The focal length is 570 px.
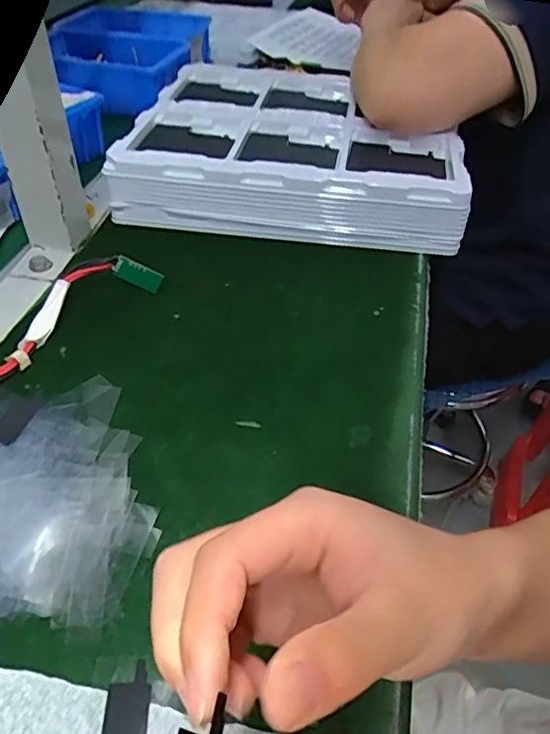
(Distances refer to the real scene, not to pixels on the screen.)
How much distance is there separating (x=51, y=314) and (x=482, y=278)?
50.4cm

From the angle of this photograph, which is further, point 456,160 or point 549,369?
point 549,369

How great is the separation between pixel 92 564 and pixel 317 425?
0.501ft

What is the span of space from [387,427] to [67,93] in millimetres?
483

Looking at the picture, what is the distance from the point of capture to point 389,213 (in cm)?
46.0

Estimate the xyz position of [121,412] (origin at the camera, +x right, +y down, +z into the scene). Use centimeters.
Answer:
(-9.7, 2.9, 35.9)

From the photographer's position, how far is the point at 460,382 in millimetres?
803

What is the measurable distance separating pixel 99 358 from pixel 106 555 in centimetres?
14.9

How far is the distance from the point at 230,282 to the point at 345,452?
0.180 m

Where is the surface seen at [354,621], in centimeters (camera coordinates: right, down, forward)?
(2.2, 6.9, 15.4)

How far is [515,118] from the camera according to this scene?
524 mm

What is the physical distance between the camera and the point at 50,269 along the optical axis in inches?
18.22

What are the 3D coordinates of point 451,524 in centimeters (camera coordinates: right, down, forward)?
(35.0, 31.3, 112.4)

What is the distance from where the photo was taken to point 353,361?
398 mm

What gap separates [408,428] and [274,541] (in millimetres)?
204

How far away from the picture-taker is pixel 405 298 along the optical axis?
439mm

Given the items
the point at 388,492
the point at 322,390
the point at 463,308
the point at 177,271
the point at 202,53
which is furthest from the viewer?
the point at 202,53

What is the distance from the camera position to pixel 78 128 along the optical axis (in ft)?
1.868

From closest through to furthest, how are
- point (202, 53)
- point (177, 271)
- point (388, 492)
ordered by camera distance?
point (388, 492) → point (177, 271) → point (202, 53)

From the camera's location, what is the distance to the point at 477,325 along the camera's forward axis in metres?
0.742

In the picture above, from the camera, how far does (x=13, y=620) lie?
0.877ft

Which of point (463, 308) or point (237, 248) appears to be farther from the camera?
point (463, 308)
